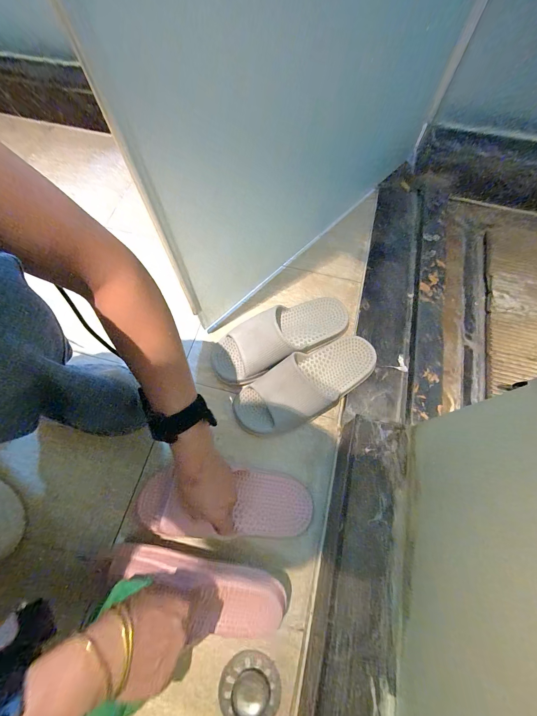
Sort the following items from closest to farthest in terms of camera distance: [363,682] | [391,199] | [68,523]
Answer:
[363,682]
[68,523]
[391,199]

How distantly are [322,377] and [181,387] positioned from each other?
0.944 feet

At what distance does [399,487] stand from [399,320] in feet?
1.041

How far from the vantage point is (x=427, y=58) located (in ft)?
1.332

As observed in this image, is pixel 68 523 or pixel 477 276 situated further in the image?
pixel 477 276

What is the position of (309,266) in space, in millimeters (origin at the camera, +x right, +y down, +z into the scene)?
(88, -197, 627)

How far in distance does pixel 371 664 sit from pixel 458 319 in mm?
546

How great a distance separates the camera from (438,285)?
1.858 ft

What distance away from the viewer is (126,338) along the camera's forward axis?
26.0 centimetres

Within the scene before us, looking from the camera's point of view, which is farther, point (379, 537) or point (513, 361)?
point (513, 361)

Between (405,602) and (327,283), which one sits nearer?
(405,602)

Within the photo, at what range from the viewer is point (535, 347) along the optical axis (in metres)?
0.564

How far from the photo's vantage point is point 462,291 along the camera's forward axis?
592mm

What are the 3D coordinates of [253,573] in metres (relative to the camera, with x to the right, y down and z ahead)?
(-0.019, 0.279, 0.375)

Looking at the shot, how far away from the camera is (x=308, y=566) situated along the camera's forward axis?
431 mm

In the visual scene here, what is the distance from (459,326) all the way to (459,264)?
0.465ft

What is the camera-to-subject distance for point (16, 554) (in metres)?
0.404

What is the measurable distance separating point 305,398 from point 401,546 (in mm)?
218

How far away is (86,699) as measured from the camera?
0.702ft

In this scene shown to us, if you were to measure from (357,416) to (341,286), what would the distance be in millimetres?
311

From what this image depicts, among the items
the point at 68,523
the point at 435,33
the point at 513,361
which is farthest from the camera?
the point at 513,361

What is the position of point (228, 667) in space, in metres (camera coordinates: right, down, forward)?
(-0.053, 0.408, 0.383)

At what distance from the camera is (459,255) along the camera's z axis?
0.617m
